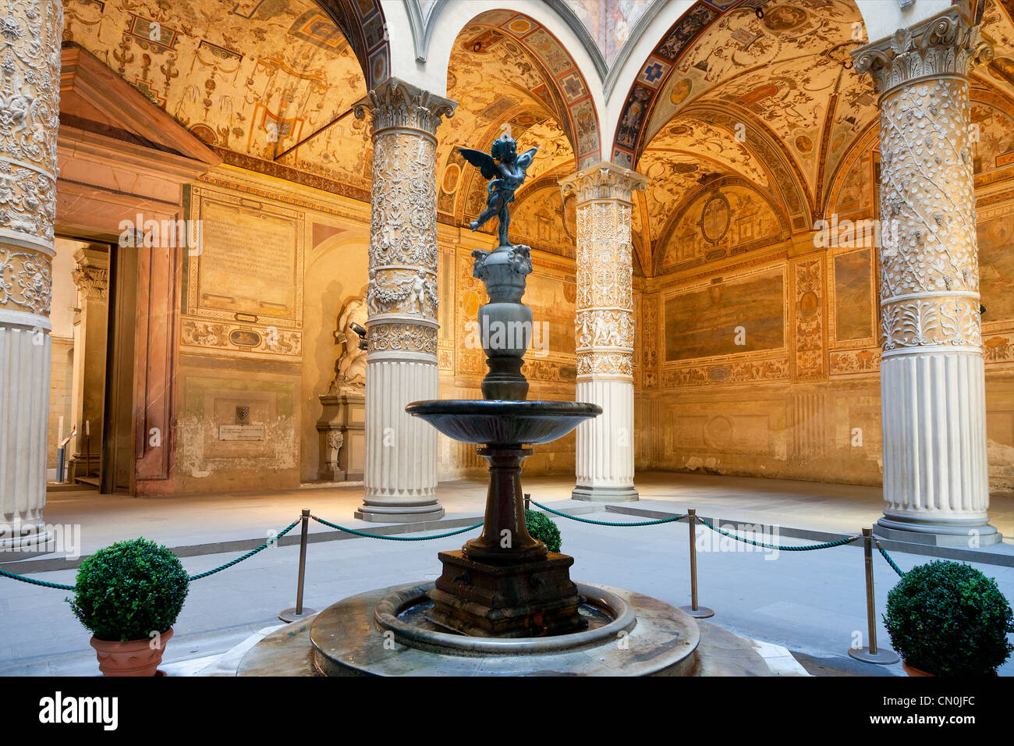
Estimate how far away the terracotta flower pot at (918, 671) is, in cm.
322.3
